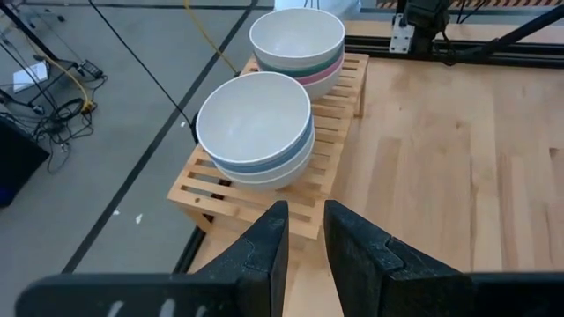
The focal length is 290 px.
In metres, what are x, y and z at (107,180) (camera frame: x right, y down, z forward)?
(-1.168, 0.124, 1.865)

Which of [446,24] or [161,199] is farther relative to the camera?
[161,199]

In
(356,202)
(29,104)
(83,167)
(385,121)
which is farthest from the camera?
(29,104)

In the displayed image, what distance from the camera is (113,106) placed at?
7.530 ft

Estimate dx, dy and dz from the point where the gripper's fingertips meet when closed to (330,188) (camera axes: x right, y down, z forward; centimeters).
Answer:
(5.9, 2.2, 31.3)

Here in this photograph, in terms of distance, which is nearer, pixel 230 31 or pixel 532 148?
pixel 532 148

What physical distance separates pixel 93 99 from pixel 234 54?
125.6cm

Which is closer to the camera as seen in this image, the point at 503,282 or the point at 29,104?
the point at 503,282

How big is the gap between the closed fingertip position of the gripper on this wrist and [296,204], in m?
0.310

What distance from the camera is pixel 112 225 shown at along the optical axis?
1.657m

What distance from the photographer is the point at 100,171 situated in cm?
192.2

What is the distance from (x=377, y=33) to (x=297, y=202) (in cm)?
68.2

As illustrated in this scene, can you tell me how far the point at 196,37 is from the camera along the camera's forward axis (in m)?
2.661

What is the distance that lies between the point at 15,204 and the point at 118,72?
52.08 inches

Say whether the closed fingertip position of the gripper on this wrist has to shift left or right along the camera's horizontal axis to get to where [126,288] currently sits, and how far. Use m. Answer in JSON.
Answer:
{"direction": "left", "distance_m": 0.029}

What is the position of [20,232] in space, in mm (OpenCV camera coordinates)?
(-1627, 437, 1742)

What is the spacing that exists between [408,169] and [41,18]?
15.034ft

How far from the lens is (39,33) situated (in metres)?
3.212

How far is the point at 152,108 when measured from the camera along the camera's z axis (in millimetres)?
2195

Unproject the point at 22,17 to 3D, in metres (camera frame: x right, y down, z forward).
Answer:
(-3.074, -1.693, 3.325)

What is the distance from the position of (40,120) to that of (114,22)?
1478 mm

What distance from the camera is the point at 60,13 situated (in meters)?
3.437

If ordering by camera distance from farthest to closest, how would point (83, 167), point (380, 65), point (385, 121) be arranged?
point (83, 167), point (380, 65), point (385, 121)

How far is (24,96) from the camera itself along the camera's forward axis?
2456mm

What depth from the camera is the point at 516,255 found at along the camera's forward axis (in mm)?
479

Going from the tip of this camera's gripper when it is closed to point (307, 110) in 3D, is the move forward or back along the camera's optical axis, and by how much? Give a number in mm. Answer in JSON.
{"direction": "forward", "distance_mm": 251}

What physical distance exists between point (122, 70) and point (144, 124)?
0.836 meters
